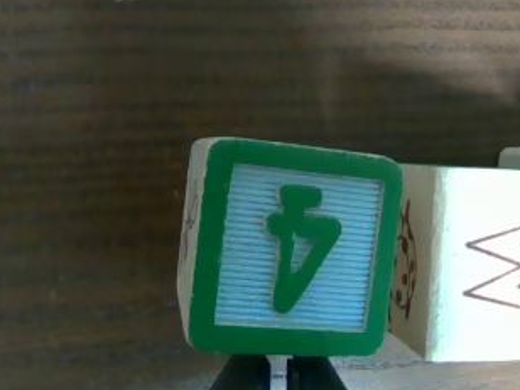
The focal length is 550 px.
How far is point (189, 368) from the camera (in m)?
0.11
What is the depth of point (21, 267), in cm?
9.9
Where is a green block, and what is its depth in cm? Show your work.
Location: (292, 205)
Endpoints: (276, 353), (299, 145)
Apparent size = sqrt((299 - 276)**2 + (353 - 145)**2) = 209 px
True size ~ 2.9 cm
Depth = focal length * true size / apparent size = 550 * 2.9 / 209 = 7.6 cm
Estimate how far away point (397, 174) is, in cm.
7.9
